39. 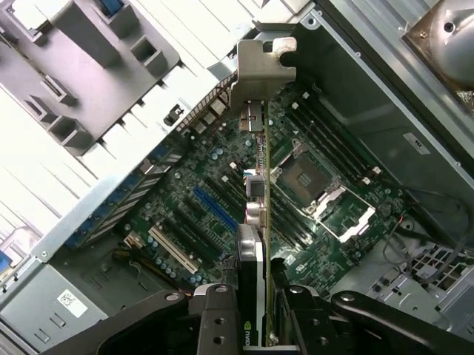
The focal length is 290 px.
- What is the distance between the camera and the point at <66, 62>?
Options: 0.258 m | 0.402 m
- 0.402 m
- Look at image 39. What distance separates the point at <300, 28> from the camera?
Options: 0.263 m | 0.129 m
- 0.263 m
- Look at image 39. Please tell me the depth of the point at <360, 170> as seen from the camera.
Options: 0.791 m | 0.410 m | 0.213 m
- 0.410 m
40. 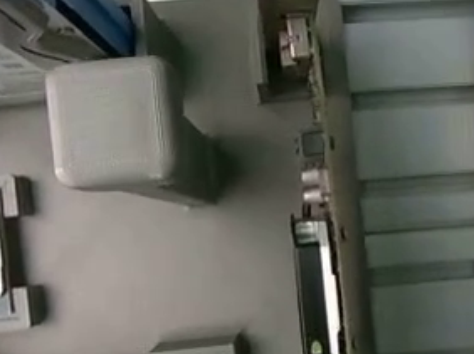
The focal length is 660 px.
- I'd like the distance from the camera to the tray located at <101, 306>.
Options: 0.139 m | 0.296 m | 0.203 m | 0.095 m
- 0.296 m
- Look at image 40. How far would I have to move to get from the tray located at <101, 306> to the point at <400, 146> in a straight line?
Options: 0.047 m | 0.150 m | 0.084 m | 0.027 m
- 0.150 m
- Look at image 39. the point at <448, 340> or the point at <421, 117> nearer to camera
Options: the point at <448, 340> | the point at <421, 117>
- the point at <448, 340>
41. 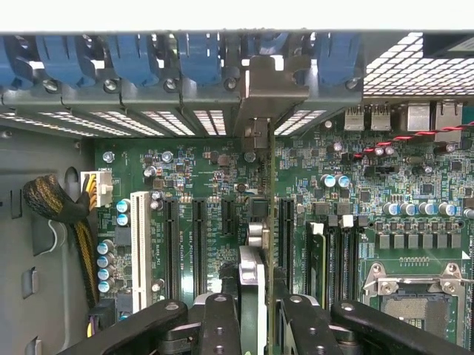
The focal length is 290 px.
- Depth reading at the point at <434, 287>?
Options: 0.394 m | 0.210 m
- 0.210 m
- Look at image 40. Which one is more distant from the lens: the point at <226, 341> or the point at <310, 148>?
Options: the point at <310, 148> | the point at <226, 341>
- the point at <226, 341>
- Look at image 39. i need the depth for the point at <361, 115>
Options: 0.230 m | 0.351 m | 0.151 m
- 0.351 m
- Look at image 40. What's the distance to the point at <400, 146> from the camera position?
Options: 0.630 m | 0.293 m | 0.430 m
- 0.293 m
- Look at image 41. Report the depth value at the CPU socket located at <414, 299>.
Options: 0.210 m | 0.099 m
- 0.210 m
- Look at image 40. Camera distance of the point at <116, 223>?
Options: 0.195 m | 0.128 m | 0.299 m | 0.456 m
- 0.299 m
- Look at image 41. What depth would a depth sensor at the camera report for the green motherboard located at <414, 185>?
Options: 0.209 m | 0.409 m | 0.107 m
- 0.209 m
